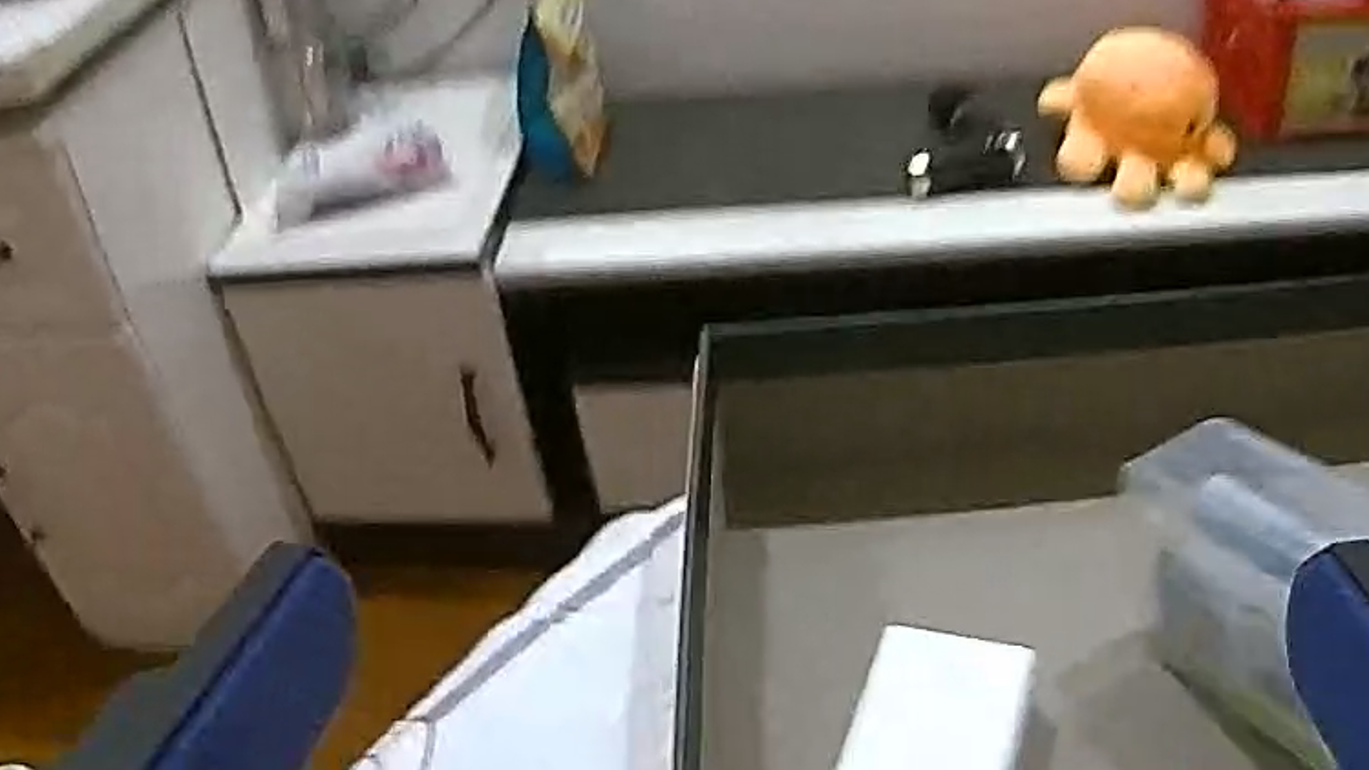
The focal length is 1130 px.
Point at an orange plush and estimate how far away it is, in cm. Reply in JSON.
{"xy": [1143, 108], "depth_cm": 105.6}
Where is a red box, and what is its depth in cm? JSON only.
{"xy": [1358, 48], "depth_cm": 111.3}
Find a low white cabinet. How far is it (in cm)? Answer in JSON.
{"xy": [1022, 211], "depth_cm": 106.4}
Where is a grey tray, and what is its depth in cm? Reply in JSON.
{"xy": [697, 668], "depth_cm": 23.2}
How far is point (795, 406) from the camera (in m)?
0.324
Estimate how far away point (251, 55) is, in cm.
111.8
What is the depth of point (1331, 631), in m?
0.096
